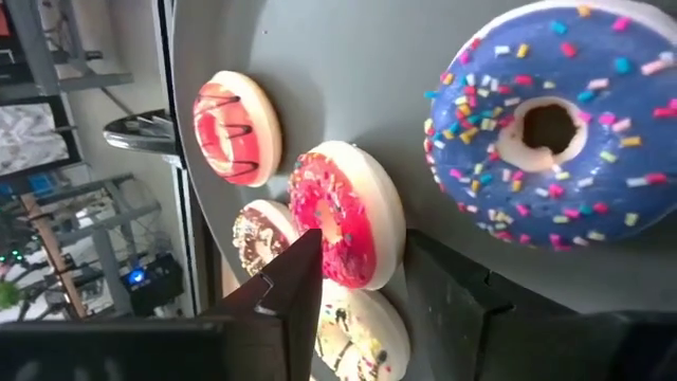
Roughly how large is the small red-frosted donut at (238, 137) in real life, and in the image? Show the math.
True size: about 4.8 cm
Edges: (211, 78), (264, 182)
Size in pixels = sqrt((264 - 211)^2 + (182 - 78)^2) = 117 px
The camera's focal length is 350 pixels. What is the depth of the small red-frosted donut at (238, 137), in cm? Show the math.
Depth = focal length * true size / size in pixels = 350 * 4.8 / 117 = 14.4 cm
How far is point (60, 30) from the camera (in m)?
2.404
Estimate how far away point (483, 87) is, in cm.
6.7
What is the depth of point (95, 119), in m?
3.714
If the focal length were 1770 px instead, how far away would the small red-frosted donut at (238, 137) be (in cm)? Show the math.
Depth = focal length * true size / size in pixels = 1770 * 4.8 / 117 = 72.6 cm
